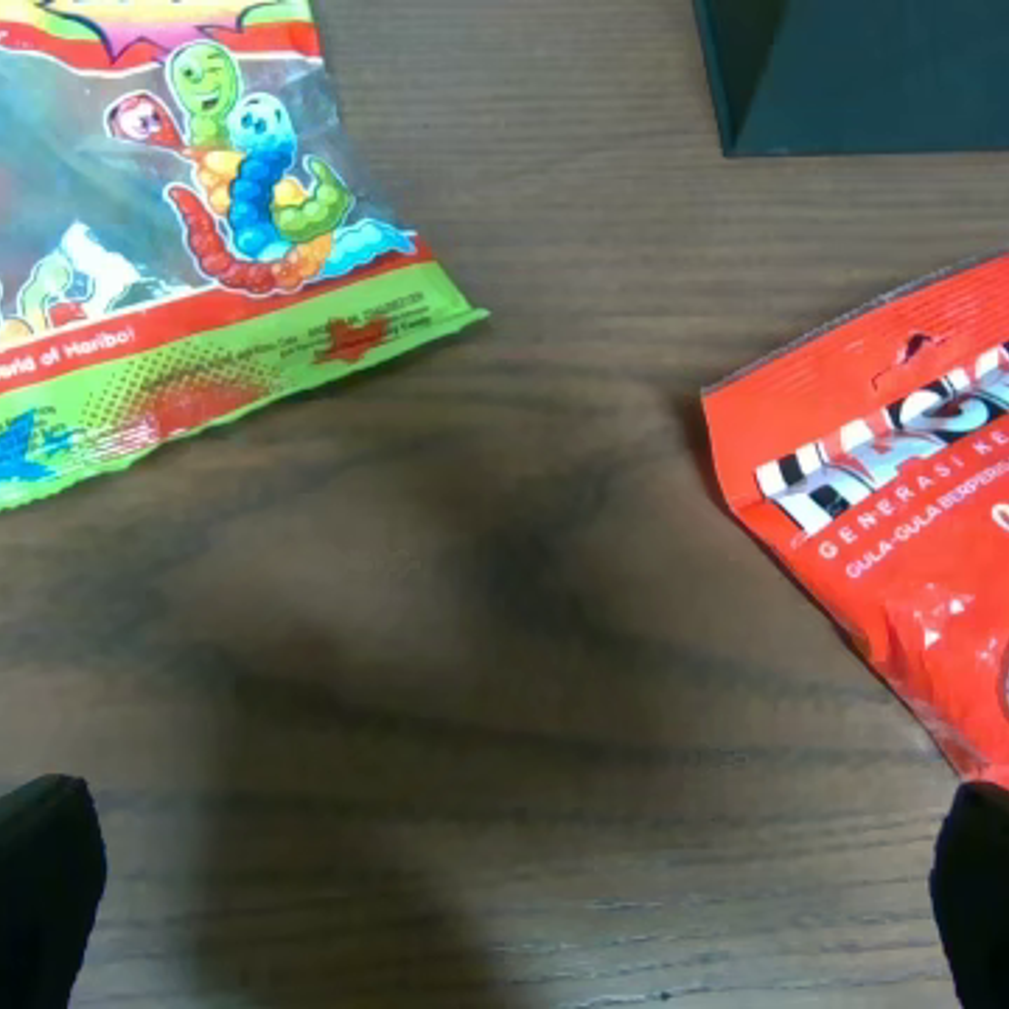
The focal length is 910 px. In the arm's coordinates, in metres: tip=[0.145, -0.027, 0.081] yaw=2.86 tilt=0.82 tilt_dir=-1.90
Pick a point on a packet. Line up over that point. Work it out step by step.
Packet: pixel (982, 475)
Going straight down, the gripper lands at: (481, 837)
Gap right in the picture ≈ 0.100 m
Gap up in the picture ≈ 0.071 m
Picture right, in the arm's axes = (cos(yaw), sin(yaw)) = (cos(2.86), sin(2.86)) = (-0.961, 0.278)
Picture up, in the arm's axes = (-sin(yaw), cos(yaw)) = (-0.278, -0.961)
Move = gap right × picture right + gap up × picture up = 0.100 × (-0.961, 0.278) + 0.071 × (-0.278, -0.961) = (-0.116, -0.040) m
Goal = tip + move = (0.145, -0.027) + (-0.116, -0.040) = (0.029, -0.067) m
Distance to move = √((-0.116)² + (-0.040)²) = 0.123 m
Already lined up (within 0.02 m)? 0.123 ≥ 0.02, so no
